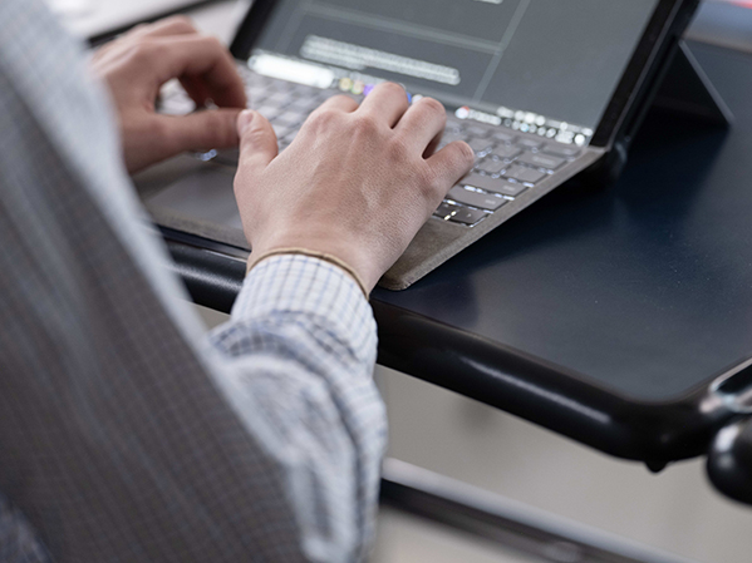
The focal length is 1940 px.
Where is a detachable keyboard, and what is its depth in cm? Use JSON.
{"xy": [487, 142], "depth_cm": 115.6}
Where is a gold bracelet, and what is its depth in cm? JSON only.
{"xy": [316, 256], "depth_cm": 98.3}
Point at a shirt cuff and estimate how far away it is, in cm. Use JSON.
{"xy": [310, 299], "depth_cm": 95.3}
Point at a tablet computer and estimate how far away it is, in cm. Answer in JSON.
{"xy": [476, 11], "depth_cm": 122.9}
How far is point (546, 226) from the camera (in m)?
1.11
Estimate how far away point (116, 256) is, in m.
0.83
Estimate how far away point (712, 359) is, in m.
0.98
